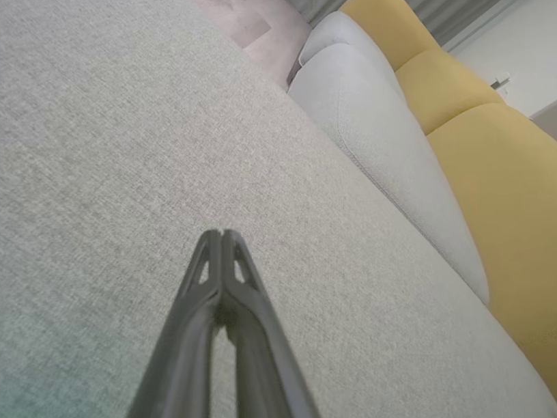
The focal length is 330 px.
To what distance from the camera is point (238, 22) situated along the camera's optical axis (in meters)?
1.74

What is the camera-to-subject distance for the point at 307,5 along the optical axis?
11.054 ft

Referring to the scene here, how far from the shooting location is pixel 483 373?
0.33 meters

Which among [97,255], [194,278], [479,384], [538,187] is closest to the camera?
[194,278]

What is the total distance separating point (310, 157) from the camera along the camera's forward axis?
31.2cm

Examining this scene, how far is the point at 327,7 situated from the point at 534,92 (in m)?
2.13

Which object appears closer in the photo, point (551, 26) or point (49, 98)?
point (49, 98)

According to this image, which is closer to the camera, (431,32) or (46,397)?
(46,397)

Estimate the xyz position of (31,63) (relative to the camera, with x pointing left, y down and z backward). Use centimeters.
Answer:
(11.5, -6.9, -13.8)

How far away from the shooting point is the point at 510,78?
2212mm

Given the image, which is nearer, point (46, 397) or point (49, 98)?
point (46, 397)

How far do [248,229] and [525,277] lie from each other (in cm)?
90.4

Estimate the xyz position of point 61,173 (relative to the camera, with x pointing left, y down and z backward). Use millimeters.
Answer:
(88, -15, -123)

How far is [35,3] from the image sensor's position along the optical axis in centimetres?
16.2

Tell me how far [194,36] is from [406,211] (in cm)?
52.4

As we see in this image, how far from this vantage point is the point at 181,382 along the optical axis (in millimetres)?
57

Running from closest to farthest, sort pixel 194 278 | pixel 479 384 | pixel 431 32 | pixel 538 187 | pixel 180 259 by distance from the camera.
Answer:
pixel 194 278
pixel 180 259
pixel 479 384
pixel 538 187
pixel 431 32

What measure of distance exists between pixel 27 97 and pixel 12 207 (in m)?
0.06

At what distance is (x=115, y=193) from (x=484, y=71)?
292.7 cm

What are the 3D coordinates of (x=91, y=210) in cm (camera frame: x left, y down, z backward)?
(7.5, 0.1, -12.5)

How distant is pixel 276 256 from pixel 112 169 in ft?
0.33

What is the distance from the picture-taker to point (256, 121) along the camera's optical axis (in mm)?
270

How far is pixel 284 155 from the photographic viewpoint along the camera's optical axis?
27.2 centimetres
